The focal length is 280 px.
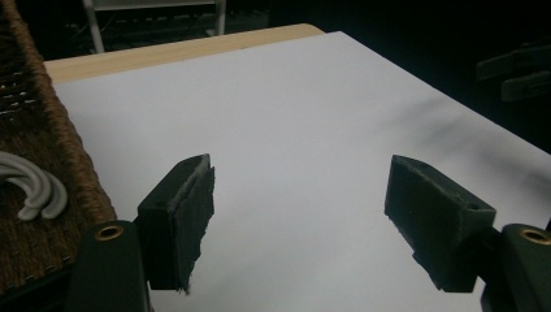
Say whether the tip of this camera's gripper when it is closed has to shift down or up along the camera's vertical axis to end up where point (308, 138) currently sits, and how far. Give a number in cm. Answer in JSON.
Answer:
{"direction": "up", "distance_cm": 3.1}

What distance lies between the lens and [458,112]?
49.9 cm

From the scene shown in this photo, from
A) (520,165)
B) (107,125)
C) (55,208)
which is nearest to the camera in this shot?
(55,208)

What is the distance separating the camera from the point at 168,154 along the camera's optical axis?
0.31m

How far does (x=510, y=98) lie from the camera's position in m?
0.31

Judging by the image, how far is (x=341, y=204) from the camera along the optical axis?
1.016 ft

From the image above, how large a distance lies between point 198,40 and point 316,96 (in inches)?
10.52

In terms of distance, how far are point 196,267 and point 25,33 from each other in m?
0.22

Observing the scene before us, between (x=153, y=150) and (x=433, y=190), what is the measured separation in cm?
29.3

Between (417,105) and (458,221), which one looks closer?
(458,221)

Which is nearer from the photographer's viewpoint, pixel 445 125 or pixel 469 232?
pixel 469 232

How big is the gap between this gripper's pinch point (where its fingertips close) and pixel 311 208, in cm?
19.4

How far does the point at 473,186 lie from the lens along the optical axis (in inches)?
14.65

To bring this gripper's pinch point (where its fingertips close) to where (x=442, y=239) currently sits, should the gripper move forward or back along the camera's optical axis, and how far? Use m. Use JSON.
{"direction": "back", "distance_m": 0.038}

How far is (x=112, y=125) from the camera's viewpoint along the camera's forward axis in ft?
1.06

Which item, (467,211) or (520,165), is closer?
(467,211)

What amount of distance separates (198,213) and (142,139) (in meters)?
0.27

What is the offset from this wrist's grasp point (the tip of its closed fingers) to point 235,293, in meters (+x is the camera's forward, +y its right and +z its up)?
(0.114, -0.042, -0.103)

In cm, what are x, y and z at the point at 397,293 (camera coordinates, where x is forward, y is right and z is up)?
(25.4, 11.0, -12.4)

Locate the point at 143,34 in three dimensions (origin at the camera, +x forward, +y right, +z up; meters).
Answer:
(1.741, -0.820, 0.757)

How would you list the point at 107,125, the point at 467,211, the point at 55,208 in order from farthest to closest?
the point at 107,125 > the point at 55,208 > the point at 467,211

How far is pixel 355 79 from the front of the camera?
0.51m

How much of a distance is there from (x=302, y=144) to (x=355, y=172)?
0.244 feet

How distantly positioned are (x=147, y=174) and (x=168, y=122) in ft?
0.27

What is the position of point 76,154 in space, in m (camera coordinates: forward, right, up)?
(0.143, -0.102, 0.001)

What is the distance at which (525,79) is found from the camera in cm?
30.3

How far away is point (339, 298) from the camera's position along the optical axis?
241 millimetres
